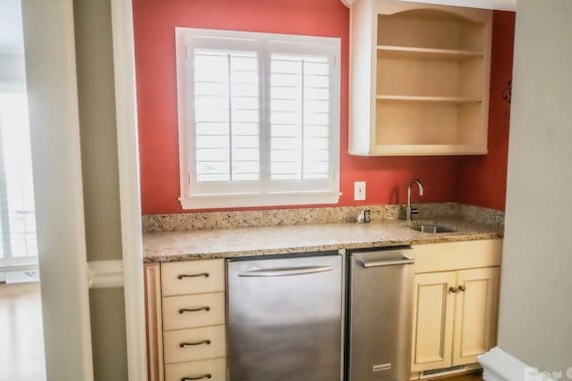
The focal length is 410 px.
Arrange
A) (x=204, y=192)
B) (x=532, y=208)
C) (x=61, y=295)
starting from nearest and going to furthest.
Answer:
1. (x=532, y=208)
2. (x=61, y=295)
3. (x=204, y=192)

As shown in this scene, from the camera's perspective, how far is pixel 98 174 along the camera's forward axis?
4.55 feet

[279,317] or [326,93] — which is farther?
[326,93]

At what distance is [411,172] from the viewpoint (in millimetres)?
3094

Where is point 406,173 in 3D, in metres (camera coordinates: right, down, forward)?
(0.91, -0.13, 3.08)

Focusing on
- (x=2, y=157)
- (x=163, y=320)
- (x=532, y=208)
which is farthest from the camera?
(x=2, y=157)

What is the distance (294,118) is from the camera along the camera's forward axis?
9.11 feet

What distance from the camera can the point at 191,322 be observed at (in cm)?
212

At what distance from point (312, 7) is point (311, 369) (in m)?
2.29

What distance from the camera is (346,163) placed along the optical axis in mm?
2947

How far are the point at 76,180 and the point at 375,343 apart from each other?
185 centimetres

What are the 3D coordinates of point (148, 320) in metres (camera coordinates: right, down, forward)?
(-0.70, 0.66, 2.05)

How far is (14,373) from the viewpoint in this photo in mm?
2724

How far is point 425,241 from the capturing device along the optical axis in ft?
7.92

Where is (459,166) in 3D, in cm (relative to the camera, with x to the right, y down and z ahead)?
(136, -19, 320)

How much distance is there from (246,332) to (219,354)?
0.19 metres

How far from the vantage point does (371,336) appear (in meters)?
2.36

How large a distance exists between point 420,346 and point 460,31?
7.35 ft

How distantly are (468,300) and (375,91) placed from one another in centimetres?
144

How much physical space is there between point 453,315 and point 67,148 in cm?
232

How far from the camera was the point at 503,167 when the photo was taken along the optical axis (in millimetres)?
2821

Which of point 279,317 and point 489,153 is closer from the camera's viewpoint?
point 279,317

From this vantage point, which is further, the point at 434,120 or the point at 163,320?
the point at 434,120
